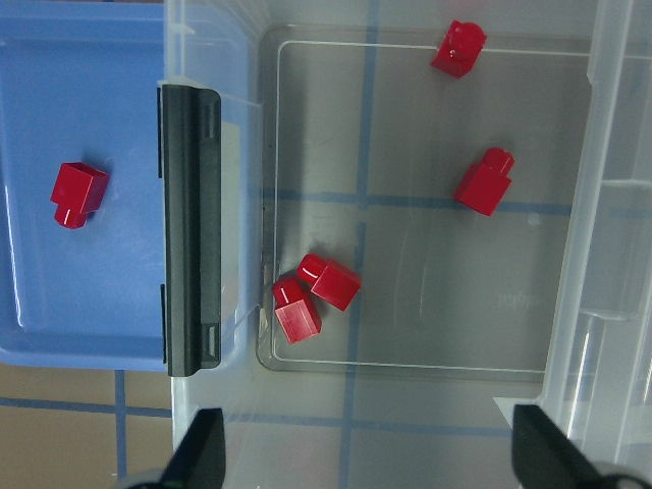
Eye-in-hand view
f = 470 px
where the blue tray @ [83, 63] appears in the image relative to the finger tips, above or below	above
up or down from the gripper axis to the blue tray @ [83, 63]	up
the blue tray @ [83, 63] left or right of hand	left
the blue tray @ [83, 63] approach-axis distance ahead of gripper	28.6 centimeters
